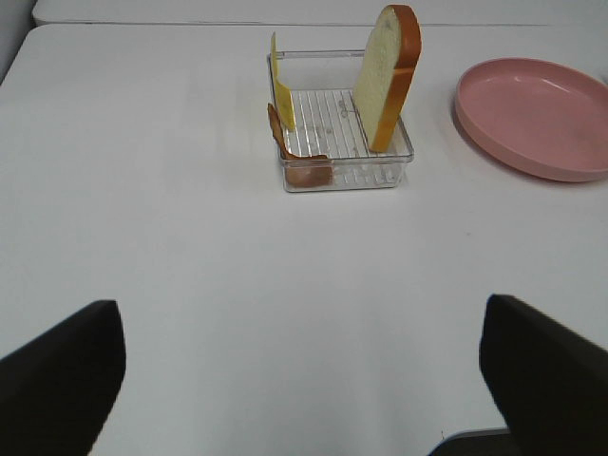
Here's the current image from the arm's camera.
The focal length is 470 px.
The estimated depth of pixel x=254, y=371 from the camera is 35.9 centimetres.
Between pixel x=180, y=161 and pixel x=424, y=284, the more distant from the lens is pixel x=180, y=161.
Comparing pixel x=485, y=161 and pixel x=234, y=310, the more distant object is pixel x=485, y=161.
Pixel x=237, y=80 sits 60.2 centimetres from the camera.
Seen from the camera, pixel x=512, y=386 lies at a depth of 10.7 centimetres.
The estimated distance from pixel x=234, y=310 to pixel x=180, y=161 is 18.7 centimetres.
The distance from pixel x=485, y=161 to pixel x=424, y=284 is 19.1 centimetres.
